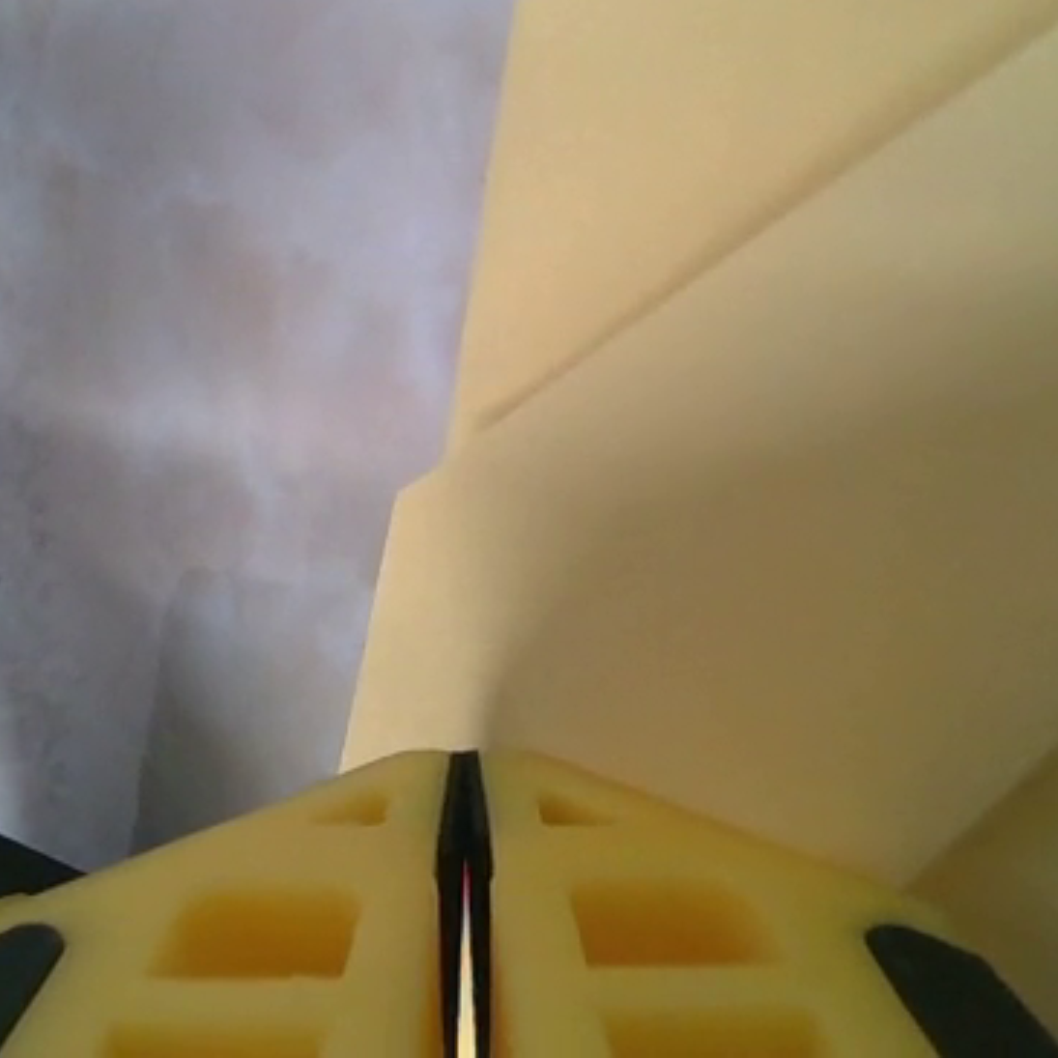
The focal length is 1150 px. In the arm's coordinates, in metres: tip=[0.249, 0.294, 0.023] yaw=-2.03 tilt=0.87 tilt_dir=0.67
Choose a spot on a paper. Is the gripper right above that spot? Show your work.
Paper: at (798, 566)
Spot straight below the gripper: (575, 756)
Offset right in the picture ≈ 0.026 m
Offset up in the picture ≈ 0.025 m
Picture right, in the arm's axes = (cos(yaw), sin(yaw)) = (cos(-2.03), sin(-2.03)) = (-0.443, -0.896)
Picture up, in the arm's axes = (-sin(yaw), cos(yaw)) = (0.896, -0.443)
Move = offset right · picture right + offset up · picture up = 0.026 · (-0.443, -0.896) + 0.025 · (0.896, -0.443) = (0.011, -0.034) m
New position = tip + move = (0.249, 0.294) + (0.011, -0.034) = (0.260, 0.260) m
Distance to move = √(0.011² + (-0.034)²) = 0.036 m
Lined up (within 0.02 m)? 0.036 ≥ 0.02, so no
